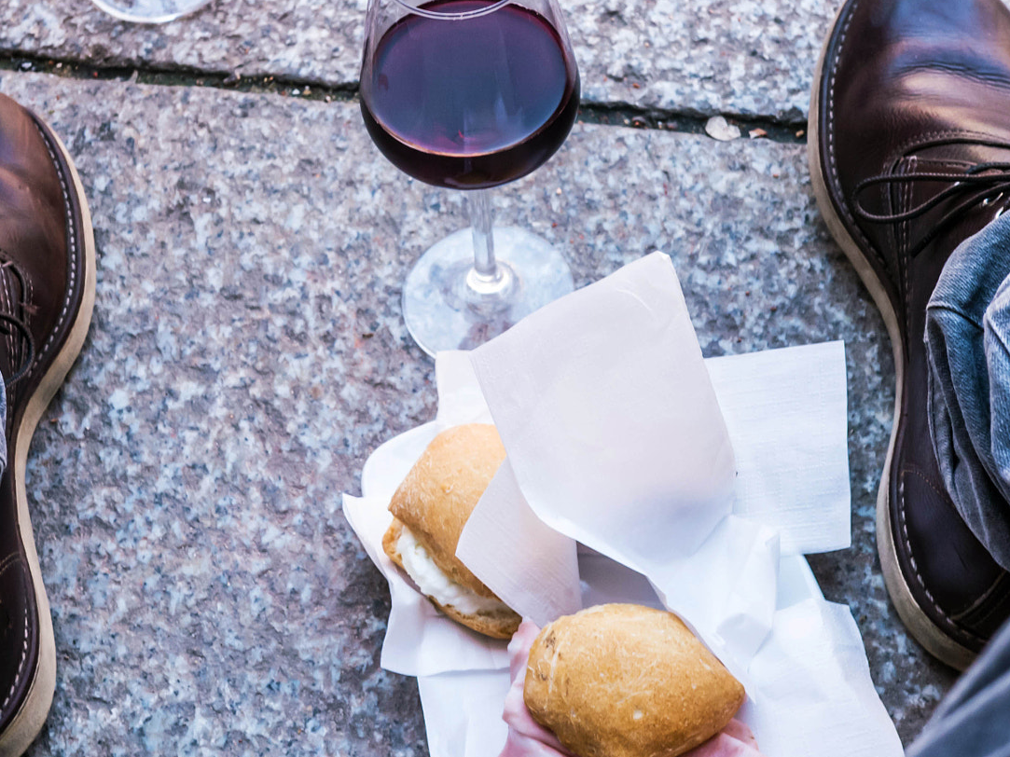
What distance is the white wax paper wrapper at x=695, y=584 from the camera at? In camera coordinates, the white wax paper wrapper at x=695, y=584 has a depth of 68.8 centimetres.
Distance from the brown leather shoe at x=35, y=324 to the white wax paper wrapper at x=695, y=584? Between the white wax paper wrapper at x=695, y=584 and the brown leather shoe at x=35, y=324, the distance is 29.2 centimetres.
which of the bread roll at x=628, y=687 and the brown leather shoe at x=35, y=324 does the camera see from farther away Between the bread roll at x=628, y=687 and the brown leather shoe at x=35, y=324, the one lying at greater depth is the brown leather shoe.
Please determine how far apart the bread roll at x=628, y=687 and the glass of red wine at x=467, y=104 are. Going straight from the bread roll at x=628, y=687 to the glass of red wine at x=467, y=104 covers 21.0 centimetres.
